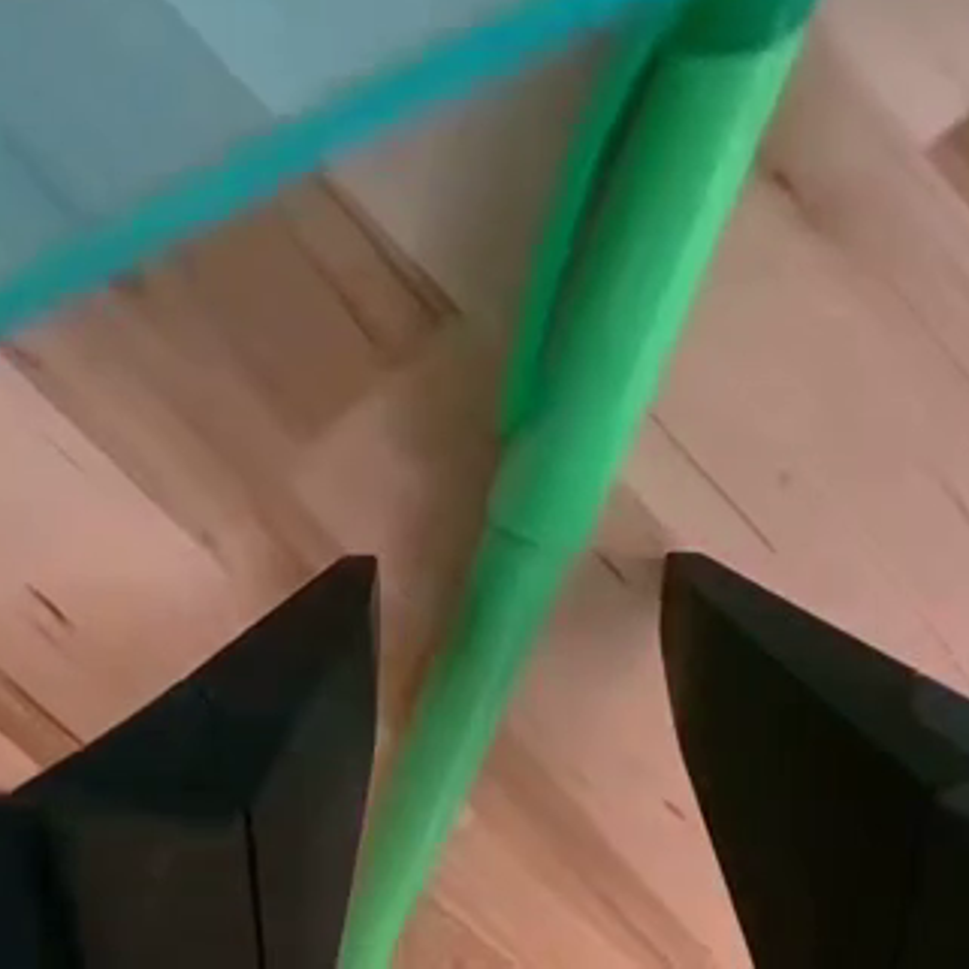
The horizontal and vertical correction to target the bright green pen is 0.01 metres to the right and 0.05 metres up.
